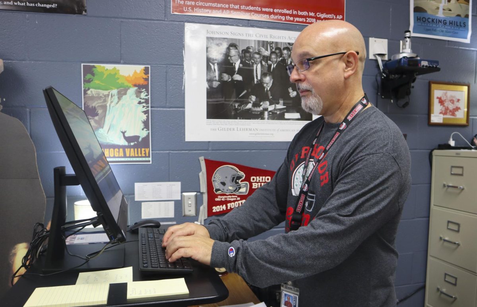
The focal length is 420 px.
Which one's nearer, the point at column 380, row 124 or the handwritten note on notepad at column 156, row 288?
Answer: The handwritten note on notepad at column 156, row 288
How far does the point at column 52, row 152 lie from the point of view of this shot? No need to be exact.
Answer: Approximately 1.69 metres
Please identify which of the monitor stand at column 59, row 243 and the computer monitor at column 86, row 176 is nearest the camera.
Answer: The computer monitor
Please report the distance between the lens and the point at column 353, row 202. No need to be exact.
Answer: Approximately 0.99 metres
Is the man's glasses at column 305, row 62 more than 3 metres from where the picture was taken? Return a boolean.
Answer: False
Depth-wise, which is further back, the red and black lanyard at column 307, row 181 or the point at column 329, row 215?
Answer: The red and black lanyard at column 307, row 181
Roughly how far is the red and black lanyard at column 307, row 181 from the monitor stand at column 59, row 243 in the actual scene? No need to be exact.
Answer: Approximately 0.67 metres
